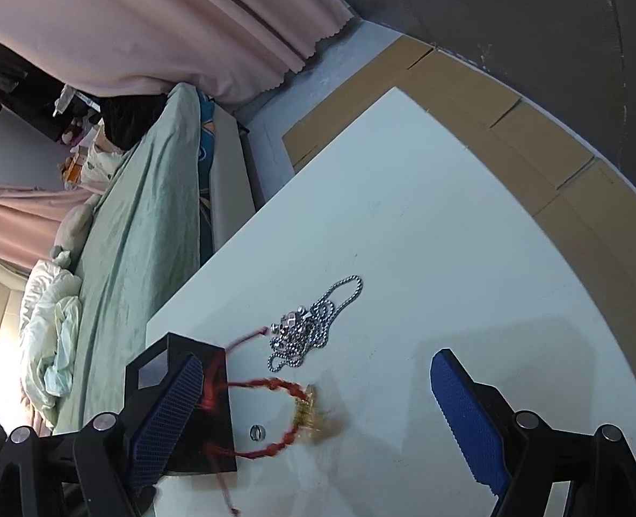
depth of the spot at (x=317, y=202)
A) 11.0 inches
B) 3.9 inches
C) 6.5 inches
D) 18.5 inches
A
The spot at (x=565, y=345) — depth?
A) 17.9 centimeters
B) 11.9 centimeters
B
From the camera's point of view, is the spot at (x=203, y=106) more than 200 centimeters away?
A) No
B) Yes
A
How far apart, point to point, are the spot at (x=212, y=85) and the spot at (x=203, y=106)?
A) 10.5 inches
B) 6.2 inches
A
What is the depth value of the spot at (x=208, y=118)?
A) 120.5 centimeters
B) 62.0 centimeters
A
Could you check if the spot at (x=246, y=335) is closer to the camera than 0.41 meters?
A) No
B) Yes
B
